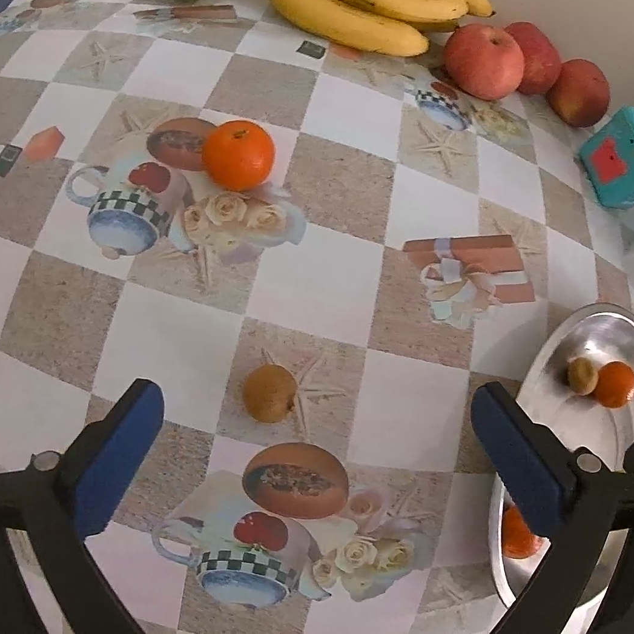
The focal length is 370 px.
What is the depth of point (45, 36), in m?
0.214
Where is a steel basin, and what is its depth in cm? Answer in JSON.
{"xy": [602, 332], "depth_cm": 21.5}
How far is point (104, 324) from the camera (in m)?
0.170
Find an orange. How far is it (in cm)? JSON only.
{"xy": [238, 148], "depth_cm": 18.3}
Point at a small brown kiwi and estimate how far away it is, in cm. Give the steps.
Pixel: (269, 386)
Opposite edges: (243, 390), (294, 396)
Span in pixels = √((294 - 243)² + (396 - 390)²) = 51 px
Actual span ≈ 2.3 cm
Distance = focal length × actual span / span in pixels = 370 × 2.3 / 51 = 16.7 cm
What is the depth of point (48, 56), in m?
0.209
